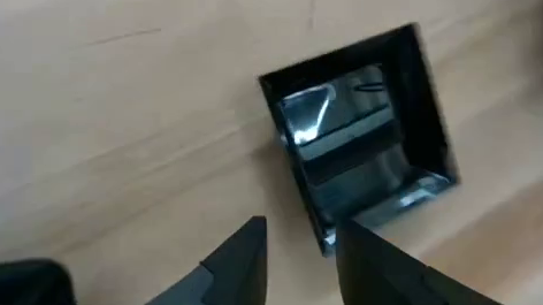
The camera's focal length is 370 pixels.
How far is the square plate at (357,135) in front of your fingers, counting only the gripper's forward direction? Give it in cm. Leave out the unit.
3.4

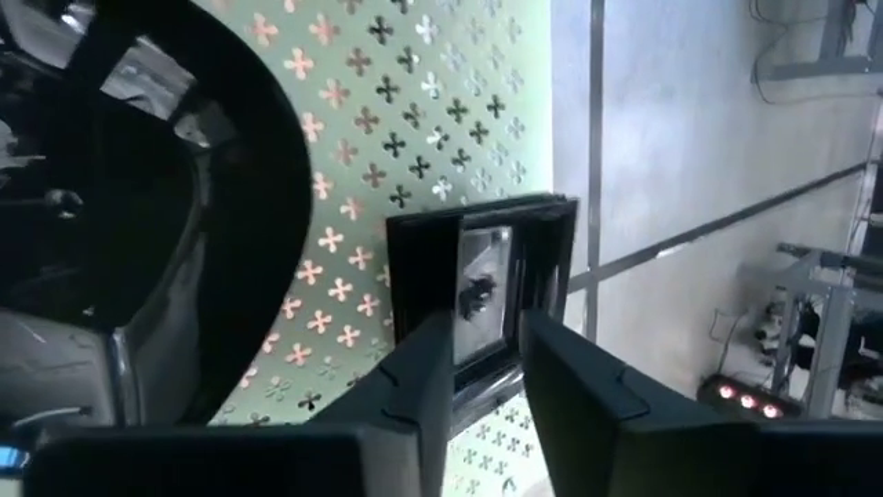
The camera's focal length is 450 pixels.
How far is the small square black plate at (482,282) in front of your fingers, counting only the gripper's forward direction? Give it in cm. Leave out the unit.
2.9

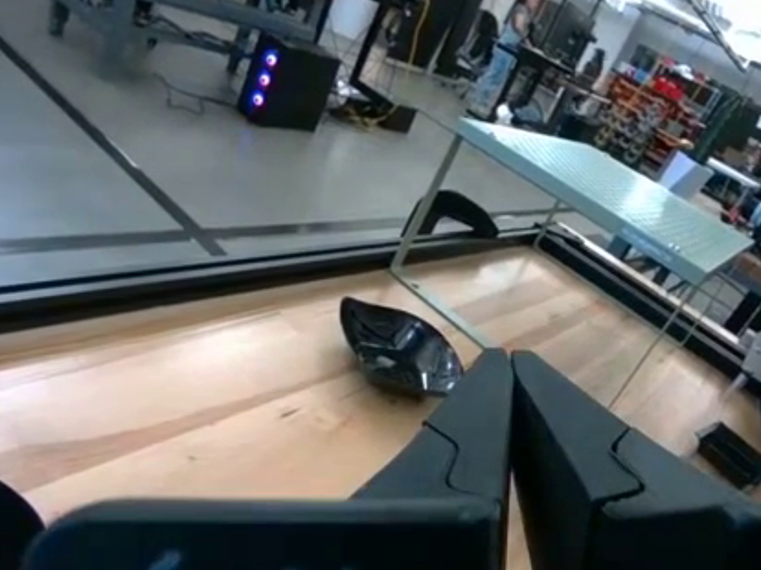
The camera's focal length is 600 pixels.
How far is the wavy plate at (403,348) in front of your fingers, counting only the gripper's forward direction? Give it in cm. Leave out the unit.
27.7

